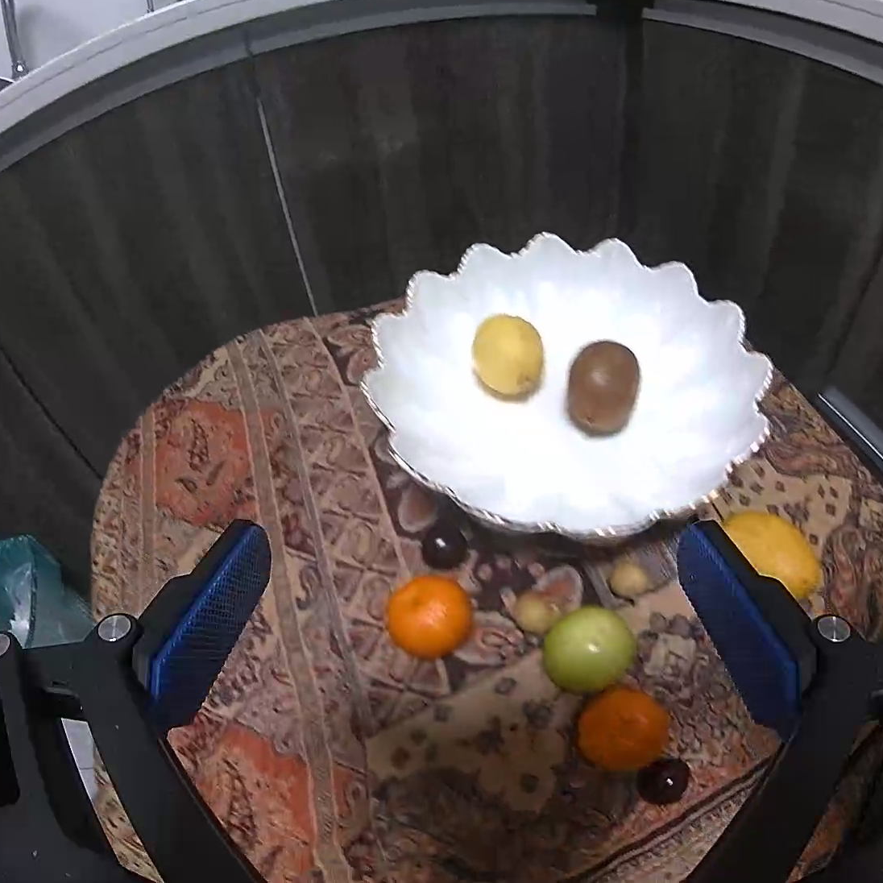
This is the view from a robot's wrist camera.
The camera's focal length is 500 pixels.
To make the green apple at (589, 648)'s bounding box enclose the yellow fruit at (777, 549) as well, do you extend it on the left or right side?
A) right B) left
A)
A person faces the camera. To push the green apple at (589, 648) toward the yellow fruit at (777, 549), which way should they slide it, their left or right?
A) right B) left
B)
